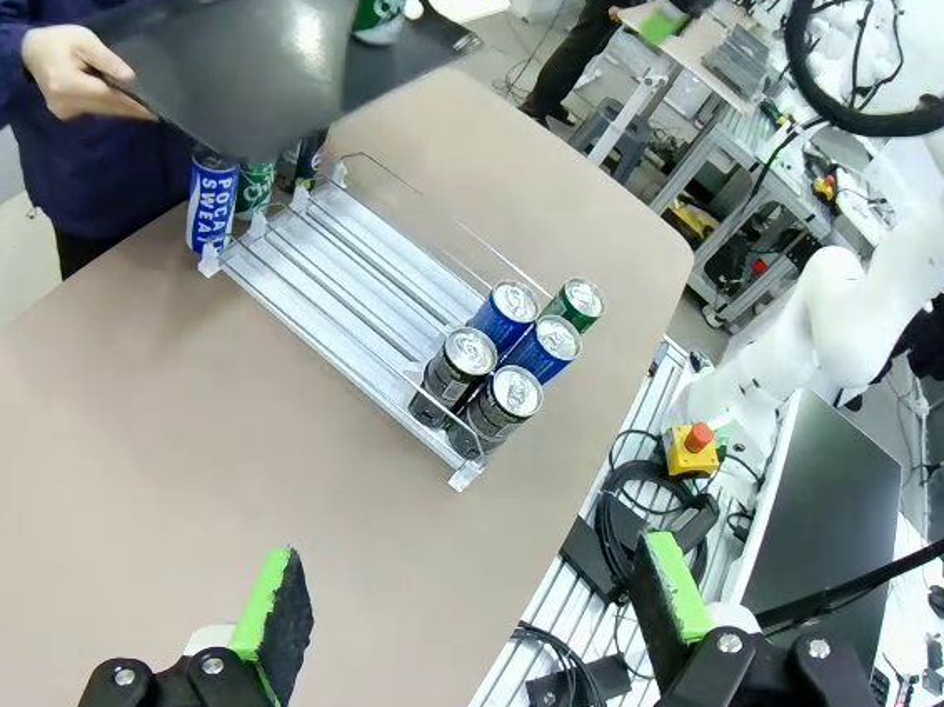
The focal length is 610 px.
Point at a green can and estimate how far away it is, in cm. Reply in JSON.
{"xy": [579, 302], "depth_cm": 61.4}
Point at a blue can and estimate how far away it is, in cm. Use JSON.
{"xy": [212, 200], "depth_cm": 58.7}
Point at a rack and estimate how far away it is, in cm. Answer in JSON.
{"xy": [376, 292], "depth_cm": 70.4}
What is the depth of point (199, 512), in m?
0.517
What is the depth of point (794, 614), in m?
0.597
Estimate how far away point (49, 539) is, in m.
0.452
